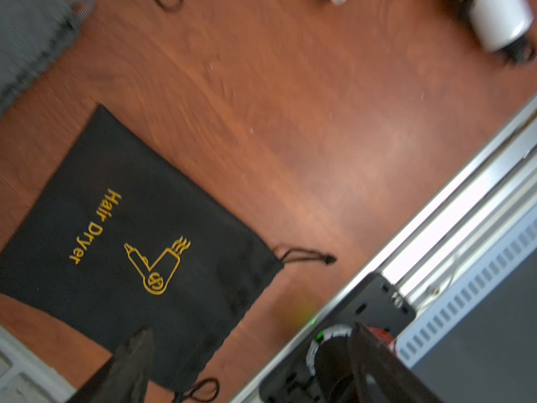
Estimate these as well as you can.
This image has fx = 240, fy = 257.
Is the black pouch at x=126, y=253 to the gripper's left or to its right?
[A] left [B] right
[A] left
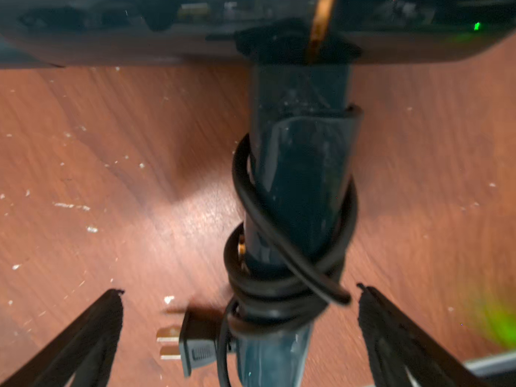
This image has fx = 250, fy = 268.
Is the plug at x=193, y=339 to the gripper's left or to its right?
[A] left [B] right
[A] left
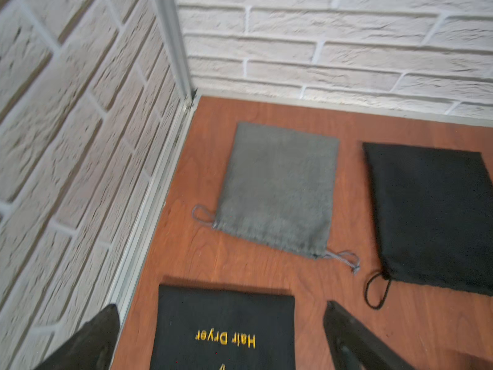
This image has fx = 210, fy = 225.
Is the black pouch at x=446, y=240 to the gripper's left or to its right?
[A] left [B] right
[B] right
